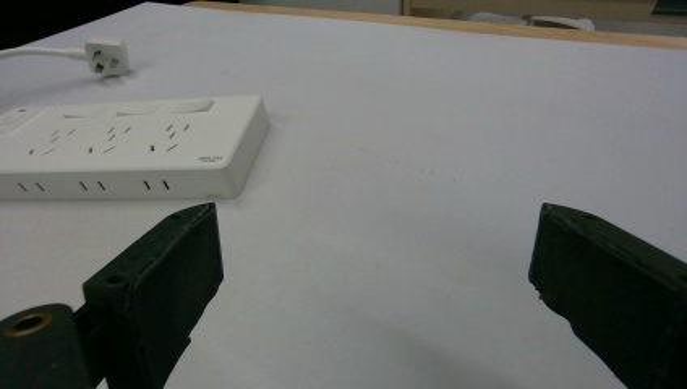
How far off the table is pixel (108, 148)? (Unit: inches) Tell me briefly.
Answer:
Relative to the table, the height of pixel (108, 148) is 0.9 inches.
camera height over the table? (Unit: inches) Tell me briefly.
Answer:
The lens's height over the table is 5.5 inches.
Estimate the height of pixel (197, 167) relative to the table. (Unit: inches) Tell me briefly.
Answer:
Measured up from the table, pixel (197, 167) is at 0.9 inches.
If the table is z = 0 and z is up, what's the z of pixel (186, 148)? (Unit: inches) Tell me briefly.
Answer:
Measured up from the table, pixel (186, 148) is at 0.9 inches.
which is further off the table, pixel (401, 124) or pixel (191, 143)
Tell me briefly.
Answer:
Of pixel (401, 124) and pixel (191, 143), pixel (191, 143) is higher.
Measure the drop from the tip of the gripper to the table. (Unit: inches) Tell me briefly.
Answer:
The tool tip's height over the table is 2.2 inches.
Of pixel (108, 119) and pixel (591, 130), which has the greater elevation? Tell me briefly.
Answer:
Of pixel (108, 119) and pixel (591, 130), pixel (108, 119) is higher.
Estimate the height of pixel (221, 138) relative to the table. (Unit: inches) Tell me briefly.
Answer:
Relative to the table, the height of pixel (221, 138) is 0.9 inches.
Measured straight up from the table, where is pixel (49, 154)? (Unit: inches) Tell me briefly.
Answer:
Pixel (49, 154) is 0.9 inches above the table.
